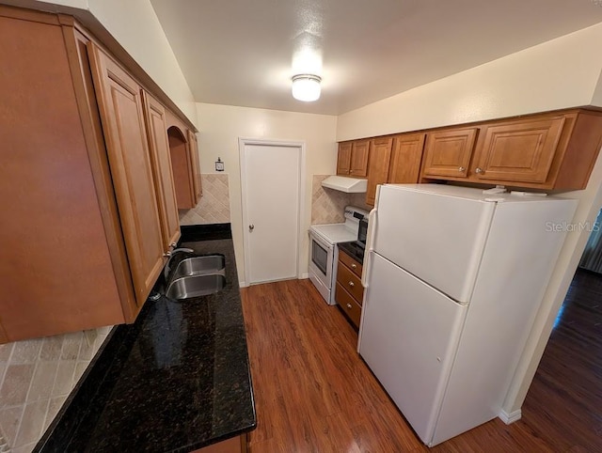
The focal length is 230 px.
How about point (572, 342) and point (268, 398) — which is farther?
point (572, 342)

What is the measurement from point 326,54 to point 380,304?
5.84ft

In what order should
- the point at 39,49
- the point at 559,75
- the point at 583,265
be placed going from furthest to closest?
the point at 583,265
the point at 559,75
the point at 39,49

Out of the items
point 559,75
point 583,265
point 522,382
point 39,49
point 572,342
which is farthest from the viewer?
point 583,265

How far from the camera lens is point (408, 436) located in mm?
1531

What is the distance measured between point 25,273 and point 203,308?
0.96 meters

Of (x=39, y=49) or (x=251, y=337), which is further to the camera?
(x=251, y=337)

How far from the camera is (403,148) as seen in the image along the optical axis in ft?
6.72

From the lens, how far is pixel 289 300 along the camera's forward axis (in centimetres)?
299

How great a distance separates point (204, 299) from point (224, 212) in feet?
5.02

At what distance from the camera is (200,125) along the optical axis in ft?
8.42

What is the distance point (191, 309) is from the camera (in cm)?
143

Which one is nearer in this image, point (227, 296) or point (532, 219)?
point (532, 219)

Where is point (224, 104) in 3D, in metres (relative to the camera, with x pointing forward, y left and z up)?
(2.58, 0.88, 1.40)

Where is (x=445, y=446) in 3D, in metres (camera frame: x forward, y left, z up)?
(1.48, -0.95, -1.45)

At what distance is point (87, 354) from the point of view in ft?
2.91

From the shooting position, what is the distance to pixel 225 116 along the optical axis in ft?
8.61

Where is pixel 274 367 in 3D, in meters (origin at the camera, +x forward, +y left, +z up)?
(2.03, 0.24, -1.28)

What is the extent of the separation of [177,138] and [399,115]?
1.94 meters

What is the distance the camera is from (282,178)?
3.03 metres

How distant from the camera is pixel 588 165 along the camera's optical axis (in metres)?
1.18

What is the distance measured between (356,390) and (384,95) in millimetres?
2602

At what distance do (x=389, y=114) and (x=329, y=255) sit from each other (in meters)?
1.63
